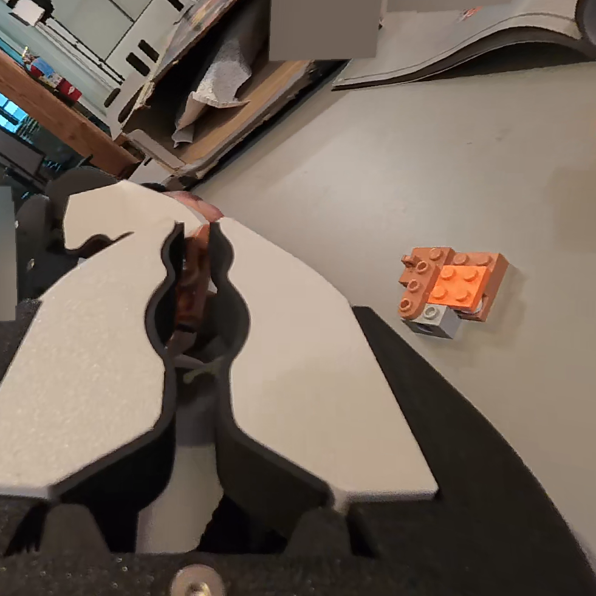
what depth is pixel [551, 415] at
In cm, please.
15.3 centimetres
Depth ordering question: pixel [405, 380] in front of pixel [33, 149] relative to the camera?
yes
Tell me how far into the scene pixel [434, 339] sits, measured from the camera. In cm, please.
19.0 centimetres
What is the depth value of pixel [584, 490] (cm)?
14.0 centimetres
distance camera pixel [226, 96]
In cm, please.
47.7 centimetres
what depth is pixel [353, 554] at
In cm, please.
6.7 centimetres
